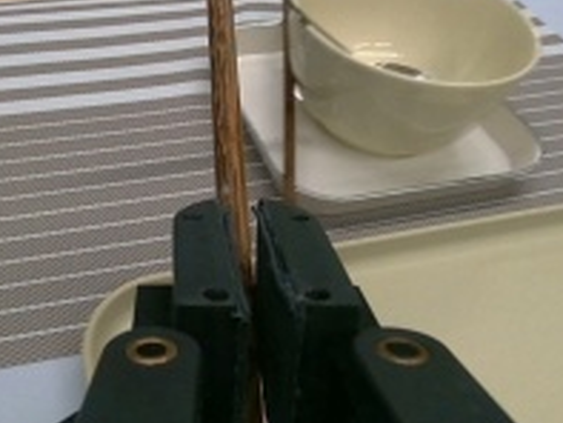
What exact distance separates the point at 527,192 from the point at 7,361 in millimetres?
271

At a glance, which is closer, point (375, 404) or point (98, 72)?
point (375, 404)

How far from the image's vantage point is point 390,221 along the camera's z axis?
31.3cm

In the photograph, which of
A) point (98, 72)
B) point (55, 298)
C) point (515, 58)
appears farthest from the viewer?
point (98, 72)

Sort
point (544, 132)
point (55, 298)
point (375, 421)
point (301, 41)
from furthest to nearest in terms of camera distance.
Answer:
point (544, 132)
point (301, 41)
point (55, 298)
point (375, 421)

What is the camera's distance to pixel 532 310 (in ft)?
0.952

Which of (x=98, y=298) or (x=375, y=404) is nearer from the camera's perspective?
(x=375, y=404)

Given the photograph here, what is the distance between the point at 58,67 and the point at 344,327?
0.321m

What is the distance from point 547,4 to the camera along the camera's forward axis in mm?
512

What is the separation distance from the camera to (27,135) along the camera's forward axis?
0.306 m

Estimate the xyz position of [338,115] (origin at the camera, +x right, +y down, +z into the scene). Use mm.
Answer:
(26, -47, 314)

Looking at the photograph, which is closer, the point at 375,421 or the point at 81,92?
the point at 375,421

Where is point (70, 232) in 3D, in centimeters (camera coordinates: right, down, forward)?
(-9.5, 1.0, 26.8)

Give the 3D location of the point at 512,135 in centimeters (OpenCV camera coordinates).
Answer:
(12.2, -4.1, 36.0)

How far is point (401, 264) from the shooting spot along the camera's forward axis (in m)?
0.292

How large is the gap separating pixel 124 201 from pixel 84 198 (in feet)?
0.062

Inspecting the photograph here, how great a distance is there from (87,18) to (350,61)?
0.199m

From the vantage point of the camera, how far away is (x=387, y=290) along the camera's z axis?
0.920 feet

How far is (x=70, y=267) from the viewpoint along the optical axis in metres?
0.256

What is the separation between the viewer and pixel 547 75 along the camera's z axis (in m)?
0.437

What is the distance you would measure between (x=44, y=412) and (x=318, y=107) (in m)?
0.196

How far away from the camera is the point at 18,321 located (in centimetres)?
23.4

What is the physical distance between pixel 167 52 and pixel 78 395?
9.06 inches
